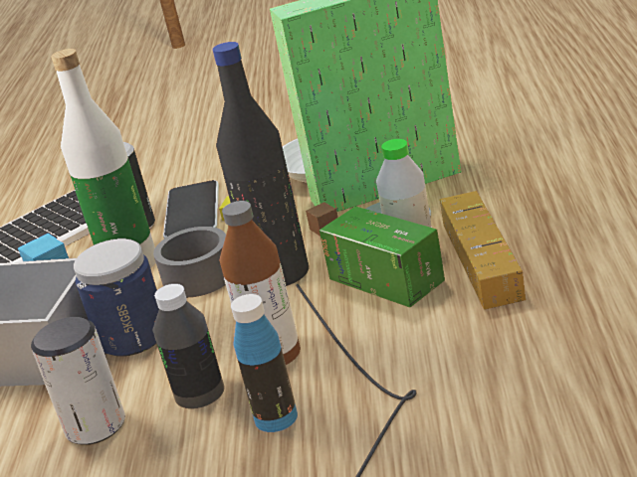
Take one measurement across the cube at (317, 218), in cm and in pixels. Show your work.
True size ≈ 3.7 cm
Edge pixels: (310, 226), (329, 206)
Size in the image = sqrt((329 - 310)^2 + (226 - 206)^2) = 28 px
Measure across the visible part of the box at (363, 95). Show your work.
True size ≈ 21.1 cm
Edge pixels: (291, 111), (447, 78)
Size in the image = sqrt((447 - 291)^2 + (111 - 78)^2) = 159 px
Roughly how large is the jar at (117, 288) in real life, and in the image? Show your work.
True size ≈ 13.5 cm
Edge pixels: (102, 242), (138, 352)
Size in the image = sqrt((138 - 102)^2 + (352 - 242)^2) = 116 px
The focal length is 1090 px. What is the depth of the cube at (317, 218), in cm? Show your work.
Depth = focal length * true size / size in the image = 1090 * 3.7 / 28 = 144.0 cm
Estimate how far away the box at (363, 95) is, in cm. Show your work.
Depth = focal length * true size / size in the image = 1090 * 21.1 / 159 = 144.6 cm
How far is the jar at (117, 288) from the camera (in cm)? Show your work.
Depth = focal length * true size / size in the image = 1090 * 13.5 / 116 = 126.9 cm
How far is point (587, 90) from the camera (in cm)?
167.0
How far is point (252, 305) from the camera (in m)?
1.041
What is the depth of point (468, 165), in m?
1.527
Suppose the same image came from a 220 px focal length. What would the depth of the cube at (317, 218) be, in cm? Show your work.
Depth = focal length * true size / size in the image = 220 * 3.7 / 28 = 29.1 cm
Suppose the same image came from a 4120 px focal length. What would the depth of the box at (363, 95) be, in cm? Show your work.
Depth = focal length * true size / size in the image = 4120 * 21.1 / 159 = 546.7 cm
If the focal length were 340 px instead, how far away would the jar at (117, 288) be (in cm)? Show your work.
Depth = focal length * true size / size in the image = 340 * 13.5 / 116 = 39.6 cm
